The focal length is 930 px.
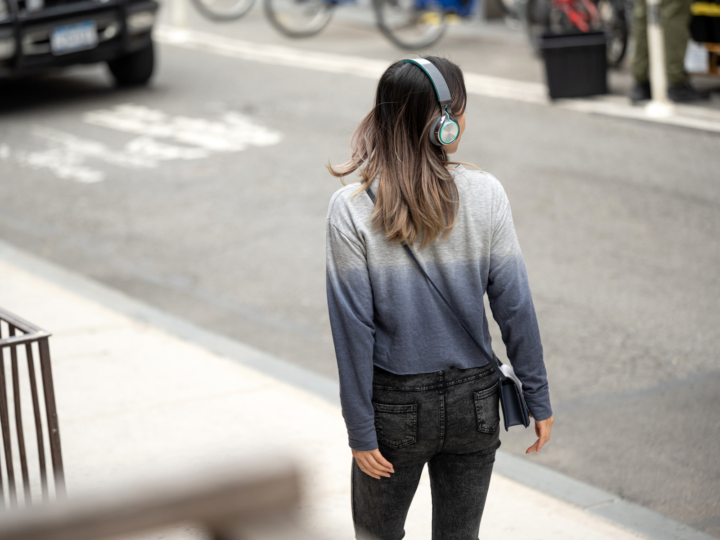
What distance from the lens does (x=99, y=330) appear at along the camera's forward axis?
17.6 feet

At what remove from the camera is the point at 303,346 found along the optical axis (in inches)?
209

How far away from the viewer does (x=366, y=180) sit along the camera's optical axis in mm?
2203

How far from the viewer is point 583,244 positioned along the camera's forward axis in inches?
256

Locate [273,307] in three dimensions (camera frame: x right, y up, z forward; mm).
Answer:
(-545, -237, 5818)

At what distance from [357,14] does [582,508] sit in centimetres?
1545

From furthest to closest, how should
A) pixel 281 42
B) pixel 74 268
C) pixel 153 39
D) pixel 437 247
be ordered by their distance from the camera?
1. pixel 281 42
2. pixel 153 39
3. pixel 74 268
4. pixel 437 247

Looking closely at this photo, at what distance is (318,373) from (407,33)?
11.2 meters

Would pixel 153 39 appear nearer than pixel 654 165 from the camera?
No

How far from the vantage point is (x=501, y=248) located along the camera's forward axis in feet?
7.42

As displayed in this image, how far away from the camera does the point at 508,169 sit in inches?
324

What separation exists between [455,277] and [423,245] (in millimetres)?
119

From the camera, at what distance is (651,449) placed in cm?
403

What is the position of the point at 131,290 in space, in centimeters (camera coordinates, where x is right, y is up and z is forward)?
(-152, -13, 615)

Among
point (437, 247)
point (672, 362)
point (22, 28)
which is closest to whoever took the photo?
point (437, 247)

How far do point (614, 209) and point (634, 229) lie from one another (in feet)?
1.52

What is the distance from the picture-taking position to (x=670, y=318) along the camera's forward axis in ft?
17.5

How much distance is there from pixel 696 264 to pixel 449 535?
164 inches

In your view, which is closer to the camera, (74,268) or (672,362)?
(672,362)

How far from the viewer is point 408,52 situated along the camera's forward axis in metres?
13.7

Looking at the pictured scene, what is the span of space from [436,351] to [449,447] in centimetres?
25

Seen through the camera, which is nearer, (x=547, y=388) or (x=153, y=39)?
(x=547, y=388)

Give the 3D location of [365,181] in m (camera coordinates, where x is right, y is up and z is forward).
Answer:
(0.01, 0.21, 2.21)
